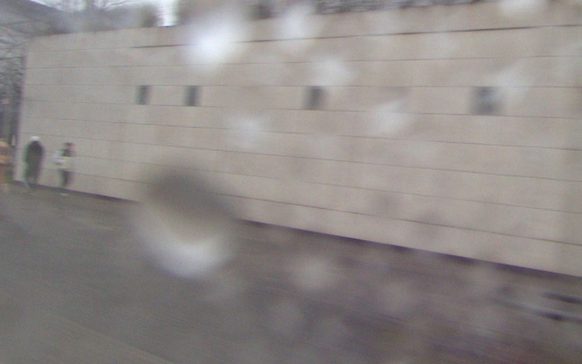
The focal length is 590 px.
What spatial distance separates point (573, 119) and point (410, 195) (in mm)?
3993

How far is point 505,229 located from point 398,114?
12.1 feet

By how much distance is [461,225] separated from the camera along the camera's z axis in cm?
1251

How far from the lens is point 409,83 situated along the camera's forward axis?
1365cm

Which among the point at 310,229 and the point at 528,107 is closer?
the point at 528,107

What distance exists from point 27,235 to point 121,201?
33.1 feet

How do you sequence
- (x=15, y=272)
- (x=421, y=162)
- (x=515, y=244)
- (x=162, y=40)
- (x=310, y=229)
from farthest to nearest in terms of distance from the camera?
(x=162, y=40) > (x=310, y=229) > (x=421, y=162) > (x=515, y=244) > (x=15, y=272)

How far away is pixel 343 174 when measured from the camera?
1473 centimetres

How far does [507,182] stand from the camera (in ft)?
38.9

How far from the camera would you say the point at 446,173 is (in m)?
12.8

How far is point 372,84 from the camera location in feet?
47.2

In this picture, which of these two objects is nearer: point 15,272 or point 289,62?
point 15,272

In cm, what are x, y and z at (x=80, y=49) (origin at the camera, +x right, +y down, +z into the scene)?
(-730, -449, 2295)

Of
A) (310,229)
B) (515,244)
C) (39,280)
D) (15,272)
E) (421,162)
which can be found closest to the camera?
(39,280)

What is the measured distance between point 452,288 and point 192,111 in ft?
38.6

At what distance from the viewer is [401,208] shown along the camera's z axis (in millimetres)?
13567

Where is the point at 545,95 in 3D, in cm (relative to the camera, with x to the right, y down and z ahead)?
(516, -173, 1145)

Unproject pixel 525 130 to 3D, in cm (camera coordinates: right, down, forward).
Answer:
(482, -105, 1167)

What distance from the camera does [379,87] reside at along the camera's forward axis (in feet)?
46.5

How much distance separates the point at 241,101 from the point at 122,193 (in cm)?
592

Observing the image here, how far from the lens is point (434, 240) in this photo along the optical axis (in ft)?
42.3

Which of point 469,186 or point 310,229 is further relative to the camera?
point 310,229

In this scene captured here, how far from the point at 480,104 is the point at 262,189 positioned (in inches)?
260
